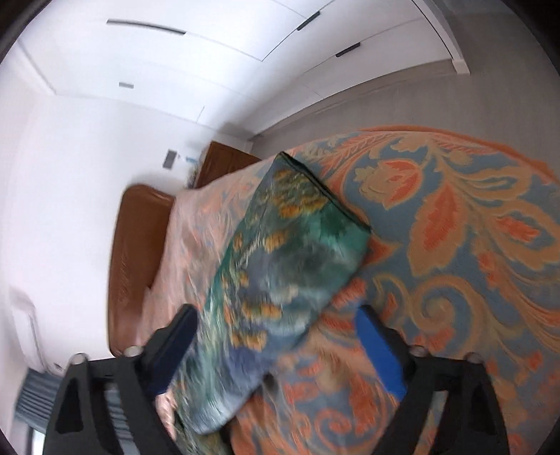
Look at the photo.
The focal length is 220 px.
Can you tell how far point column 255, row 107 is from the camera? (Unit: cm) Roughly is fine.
around 154cm

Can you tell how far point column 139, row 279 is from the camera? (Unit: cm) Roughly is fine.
around 170cm

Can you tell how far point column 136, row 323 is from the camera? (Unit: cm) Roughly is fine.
around 166cm

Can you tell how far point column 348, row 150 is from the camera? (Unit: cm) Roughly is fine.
around 18cm

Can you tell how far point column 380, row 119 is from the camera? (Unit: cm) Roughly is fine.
around 87cm

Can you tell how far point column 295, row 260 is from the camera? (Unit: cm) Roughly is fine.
around 15cm

